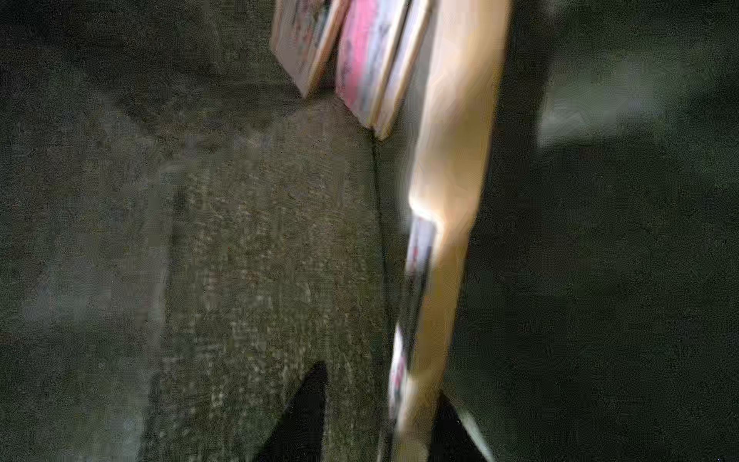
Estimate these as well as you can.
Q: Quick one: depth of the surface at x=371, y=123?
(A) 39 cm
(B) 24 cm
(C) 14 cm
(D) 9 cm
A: (C) 14 cm
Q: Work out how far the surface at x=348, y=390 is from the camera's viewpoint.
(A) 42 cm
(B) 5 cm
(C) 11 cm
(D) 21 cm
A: (C) 11 cm
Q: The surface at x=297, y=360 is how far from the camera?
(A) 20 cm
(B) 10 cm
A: (B) 10 cm
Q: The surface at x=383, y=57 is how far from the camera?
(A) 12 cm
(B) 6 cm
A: (A) 12 cm
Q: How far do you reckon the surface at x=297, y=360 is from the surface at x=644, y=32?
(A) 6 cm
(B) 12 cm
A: (B) 12 cm
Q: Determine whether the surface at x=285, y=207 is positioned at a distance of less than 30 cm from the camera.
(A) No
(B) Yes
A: (B) Yes
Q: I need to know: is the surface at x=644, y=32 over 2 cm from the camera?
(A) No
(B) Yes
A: (B) Yes
